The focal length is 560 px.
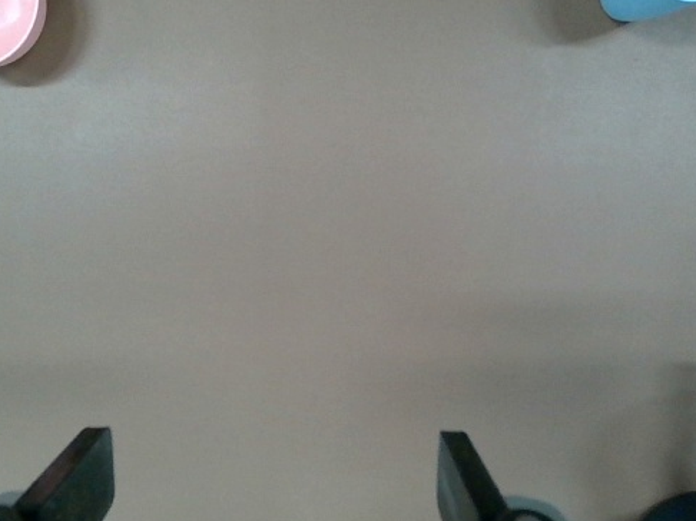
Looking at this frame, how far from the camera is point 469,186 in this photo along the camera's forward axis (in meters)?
0.576

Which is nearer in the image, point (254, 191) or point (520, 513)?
point (520, 513)

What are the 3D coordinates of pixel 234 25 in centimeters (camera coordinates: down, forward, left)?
(-23.5, 53.8, 11.4)

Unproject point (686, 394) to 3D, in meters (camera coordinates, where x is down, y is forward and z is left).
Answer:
(0.146, 0.625, -0.368)

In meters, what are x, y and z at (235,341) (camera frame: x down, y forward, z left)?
(0.086, 0.589, 0.120)

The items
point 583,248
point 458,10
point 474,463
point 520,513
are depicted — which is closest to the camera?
point 520,513

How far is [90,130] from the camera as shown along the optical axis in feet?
1.791

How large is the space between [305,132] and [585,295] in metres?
0.341

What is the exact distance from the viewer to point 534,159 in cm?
57.5

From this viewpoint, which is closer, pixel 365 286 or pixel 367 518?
pixel 365 286

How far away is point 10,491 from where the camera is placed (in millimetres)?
603

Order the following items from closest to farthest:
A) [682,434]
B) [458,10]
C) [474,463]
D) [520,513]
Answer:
[520,513] → [474,463] → [458,10] → [682,434]

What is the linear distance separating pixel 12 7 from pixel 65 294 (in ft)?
0.961

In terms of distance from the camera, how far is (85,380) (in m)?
0.587

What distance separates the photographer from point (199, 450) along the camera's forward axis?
606 millimetres

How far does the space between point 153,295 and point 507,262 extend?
0.374 meters

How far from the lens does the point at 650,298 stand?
0.606 metres

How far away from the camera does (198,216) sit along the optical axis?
0.566m

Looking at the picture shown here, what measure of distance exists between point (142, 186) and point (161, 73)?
116 millimetres

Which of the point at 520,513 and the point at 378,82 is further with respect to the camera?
the point at 378,82

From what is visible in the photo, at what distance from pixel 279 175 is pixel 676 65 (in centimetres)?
41.7

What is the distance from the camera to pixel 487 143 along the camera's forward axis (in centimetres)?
57.0

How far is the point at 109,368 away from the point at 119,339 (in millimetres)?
34
